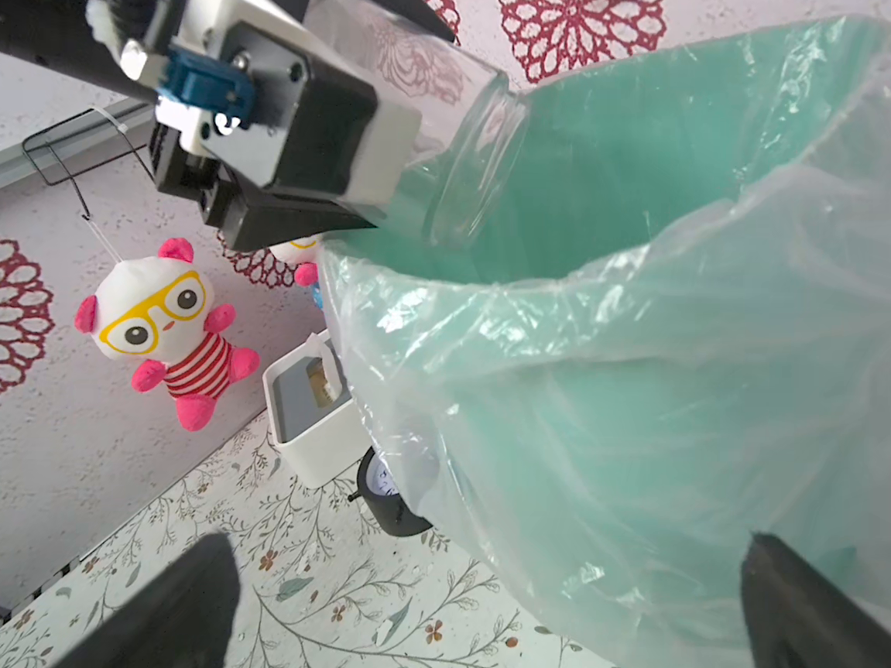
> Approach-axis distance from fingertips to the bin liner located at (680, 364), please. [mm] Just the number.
43
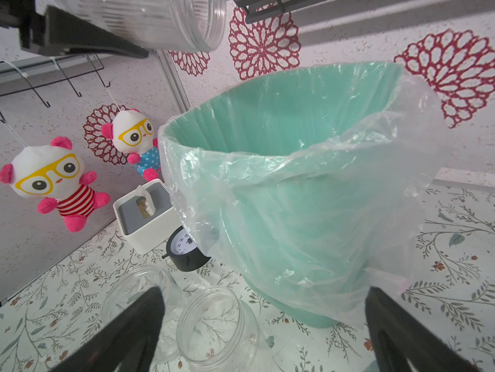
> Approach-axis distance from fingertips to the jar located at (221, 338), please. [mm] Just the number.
109
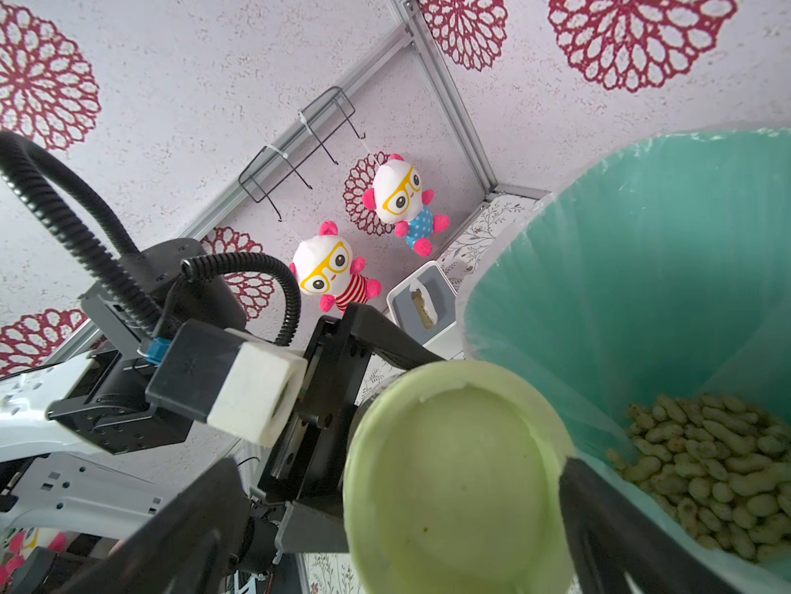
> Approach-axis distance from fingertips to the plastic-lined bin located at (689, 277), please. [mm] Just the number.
187
